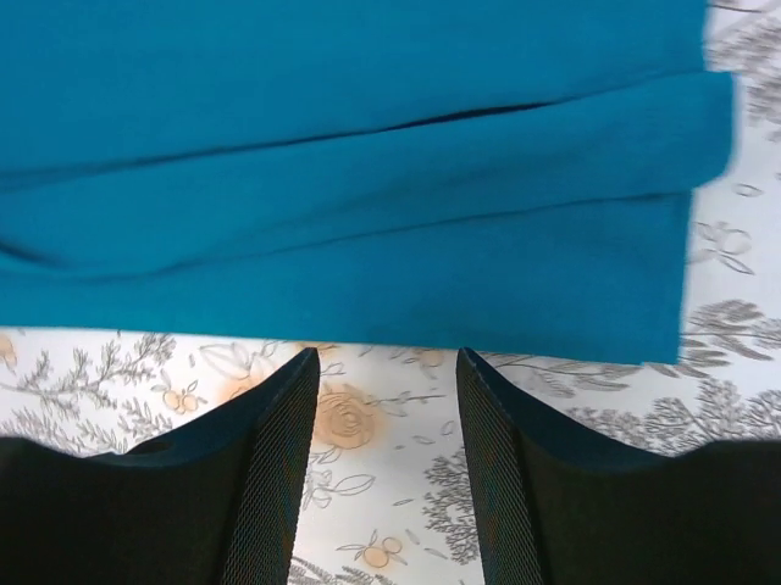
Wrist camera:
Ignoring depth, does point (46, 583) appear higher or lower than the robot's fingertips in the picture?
lower
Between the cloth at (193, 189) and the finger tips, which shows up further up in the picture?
the cloth at (193, 189)
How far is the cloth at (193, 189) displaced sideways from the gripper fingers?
left: 7.9 centimetres
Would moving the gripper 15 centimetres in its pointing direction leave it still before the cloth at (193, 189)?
no
